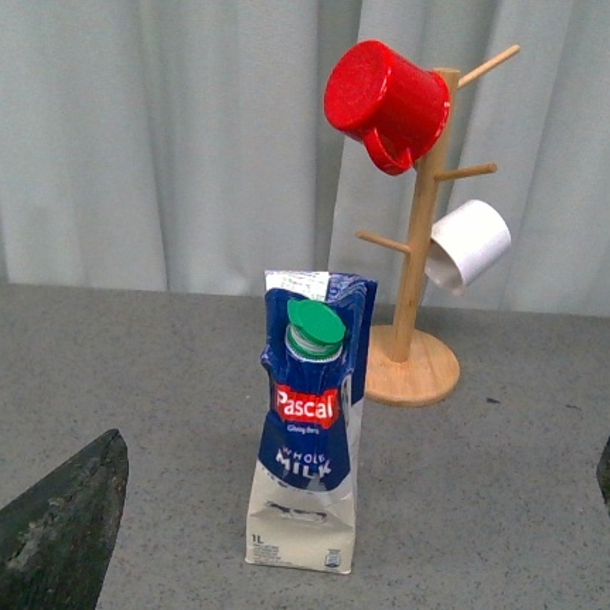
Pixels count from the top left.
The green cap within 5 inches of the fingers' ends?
no
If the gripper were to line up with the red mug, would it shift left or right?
right
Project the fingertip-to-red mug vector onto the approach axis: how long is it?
about 13 inches
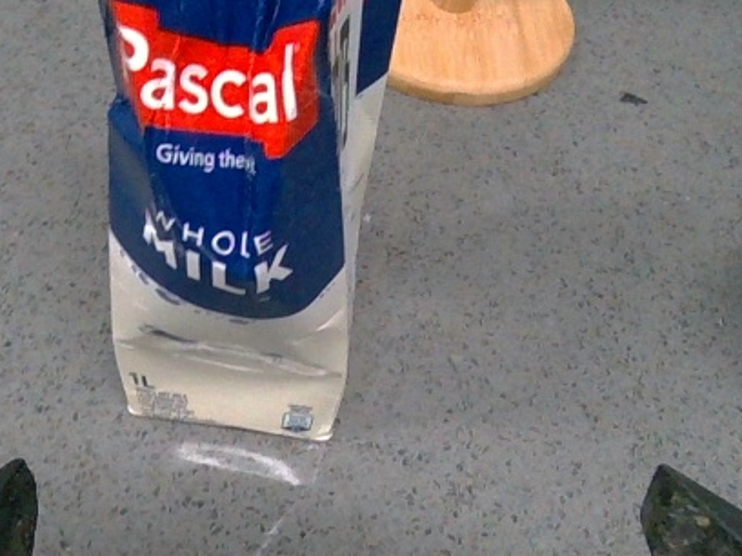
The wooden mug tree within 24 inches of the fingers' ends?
yes
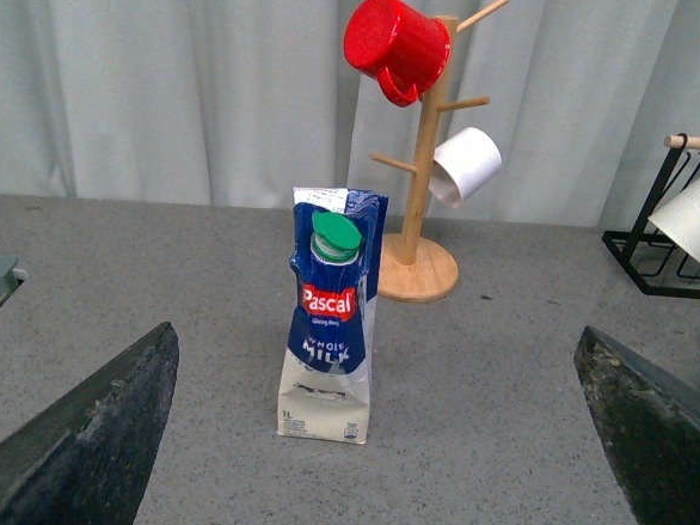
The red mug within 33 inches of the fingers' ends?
yes
